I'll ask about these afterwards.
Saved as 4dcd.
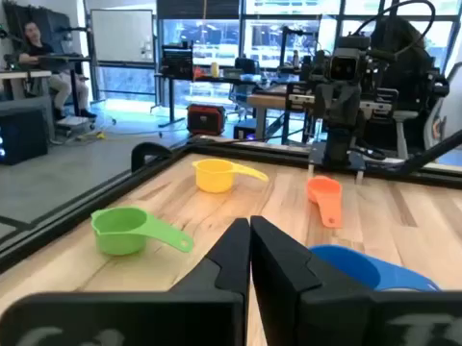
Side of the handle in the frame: left.
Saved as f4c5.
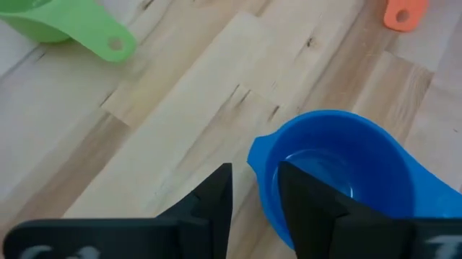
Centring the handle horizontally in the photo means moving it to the left.
